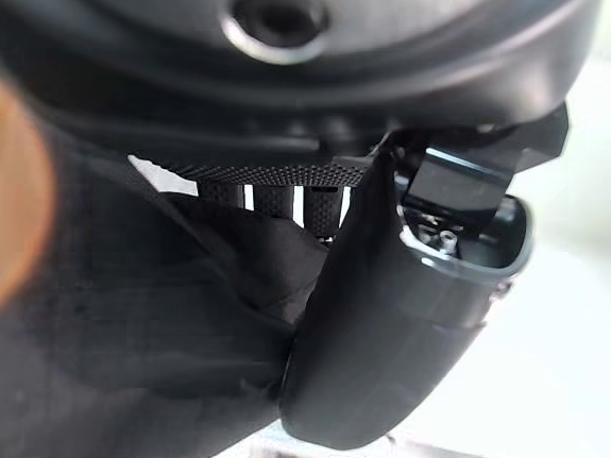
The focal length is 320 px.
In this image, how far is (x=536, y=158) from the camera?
6.2 cm

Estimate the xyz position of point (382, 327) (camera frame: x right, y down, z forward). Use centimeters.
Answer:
(1.6, 2.0, 6.4)

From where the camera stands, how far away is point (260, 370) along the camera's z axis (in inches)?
3.18

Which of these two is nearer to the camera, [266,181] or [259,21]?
[259,21]

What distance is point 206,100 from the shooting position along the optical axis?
5.2cm

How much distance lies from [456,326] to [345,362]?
0.026m

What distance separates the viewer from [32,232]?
80mm

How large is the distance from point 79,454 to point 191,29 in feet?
0.288

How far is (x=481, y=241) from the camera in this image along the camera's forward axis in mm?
62

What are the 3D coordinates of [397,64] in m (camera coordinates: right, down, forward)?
(0.013, -0.022, 0.045)

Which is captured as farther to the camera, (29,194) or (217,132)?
(29,194)

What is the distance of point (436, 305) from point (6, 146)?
10.2 cm

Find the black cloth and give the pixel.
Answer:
(138, 331)

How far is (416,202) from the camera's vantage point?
60mm

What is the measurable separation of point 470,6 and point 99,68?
0.053 meters

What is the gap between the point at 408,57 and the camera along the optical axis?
0.045 m

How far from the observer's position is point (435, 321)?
6.0cm
